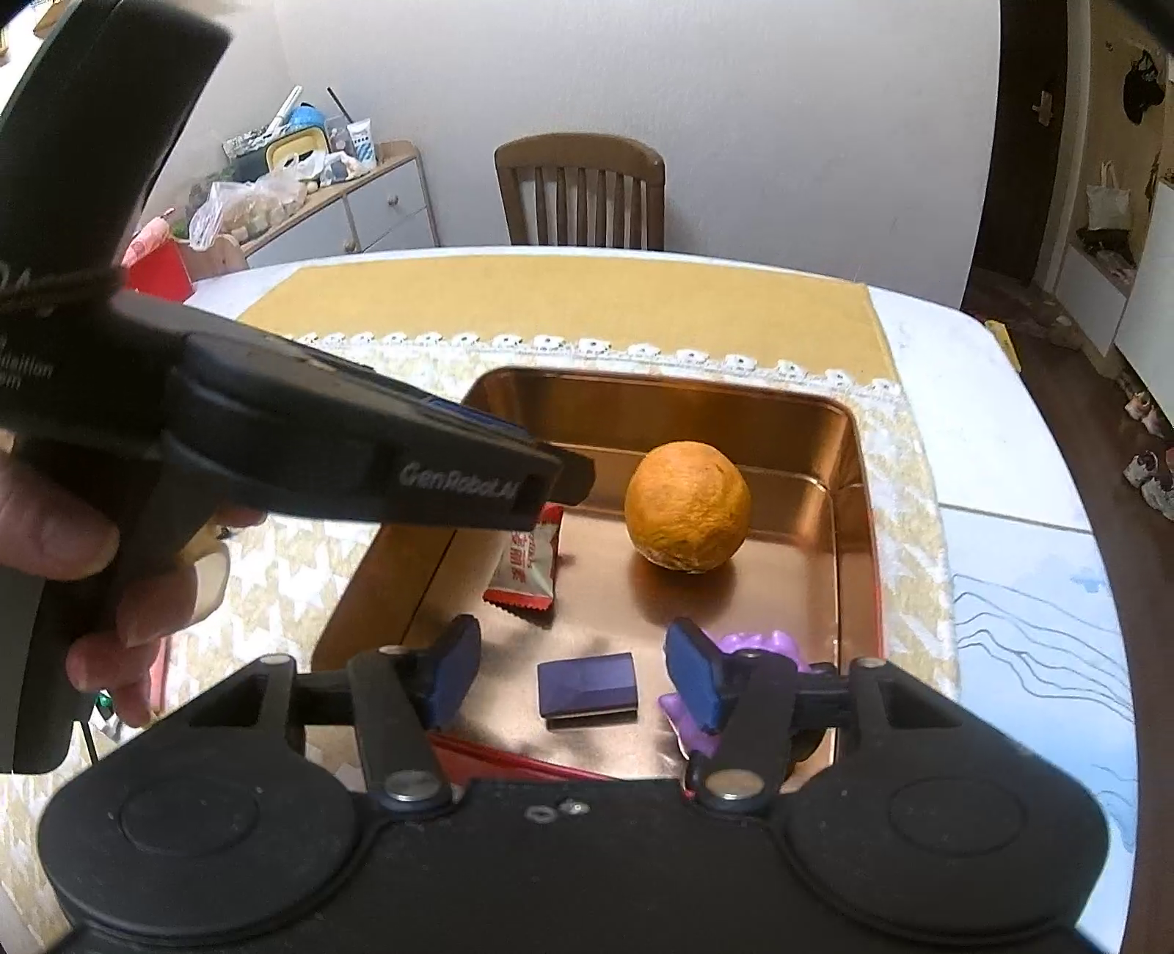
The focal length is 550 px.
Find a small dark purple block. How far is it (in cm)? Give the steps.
Location: (587, 688)
Opposite edges: (539, 692), (636, 681)
Size in pixels = √((636 − 539)² + (692 − 681)²) = 98 px
Real size ≈ 3.6 cm
Distance from the camera = focal length × real size / size in pixels = 550 × 3.6 / 98 = 20.2 cm
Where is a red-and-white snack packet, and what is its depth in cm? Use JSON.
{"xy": [527, 569], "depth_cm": 23.2}
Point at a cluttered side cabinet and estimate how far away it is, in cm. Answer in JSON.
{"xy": [316, 183], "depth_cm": 93.1}
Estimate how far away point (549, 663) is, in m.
0.203
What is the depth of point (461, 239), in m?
1.250
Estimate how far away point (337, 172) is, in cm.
92.4
